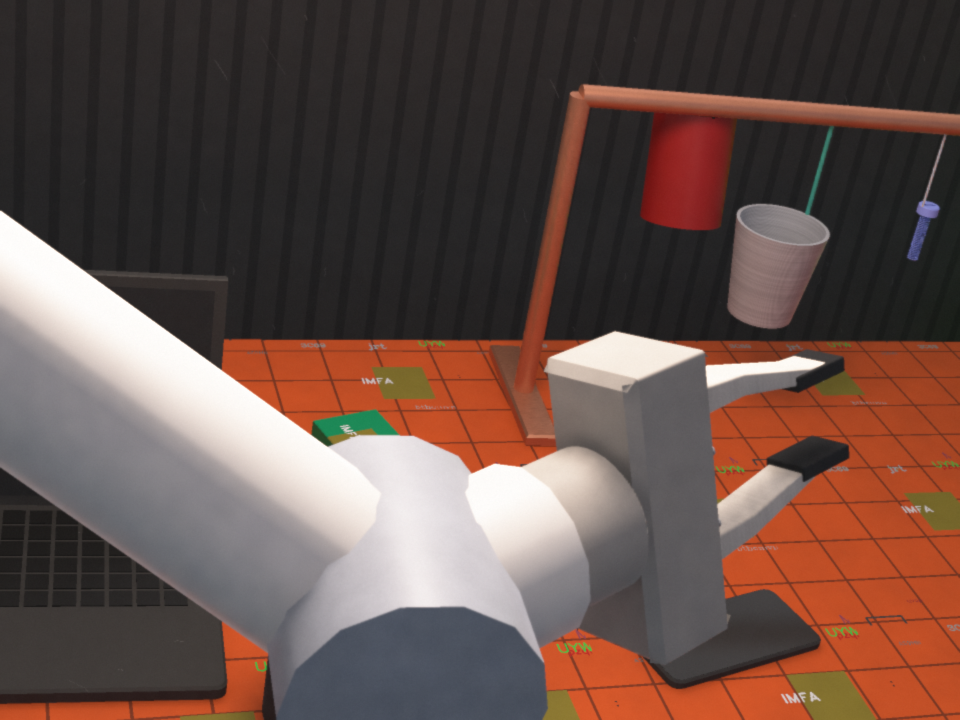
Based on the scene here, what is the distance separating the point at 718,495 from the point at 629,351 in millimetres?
716

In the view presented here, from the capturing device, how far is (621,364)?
2.156 ft

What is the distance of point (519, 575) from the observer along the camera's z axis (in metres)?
0.602

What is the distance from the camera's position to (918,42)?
1.866 meters

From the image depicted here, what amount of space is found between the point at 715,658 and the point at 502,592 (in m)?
0.624

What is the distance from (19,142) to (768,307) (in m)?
0.795

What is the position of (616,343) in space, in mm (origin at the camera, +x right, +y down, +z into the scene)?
(59, -7, 684)

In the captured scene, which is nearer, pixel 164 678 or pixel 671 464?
pixel 671 464

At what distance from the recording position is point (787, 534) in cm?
132.7

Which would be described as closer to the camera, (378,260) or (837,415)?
(837,415)

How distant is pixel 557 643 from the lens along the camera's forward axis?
1.156 m

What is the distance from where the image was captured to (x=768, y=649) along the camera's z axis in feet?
3.856

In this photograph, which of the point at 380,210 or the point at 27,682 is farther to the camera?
the point at 380,210

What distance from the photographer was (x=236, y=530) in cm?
56.3

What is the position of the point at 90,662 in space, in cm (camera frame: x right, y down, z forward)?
(-25.8, 20.0, 104.5)

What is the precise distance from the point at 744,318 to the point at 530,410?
0.207 m

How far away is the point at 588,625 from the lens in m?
0.705
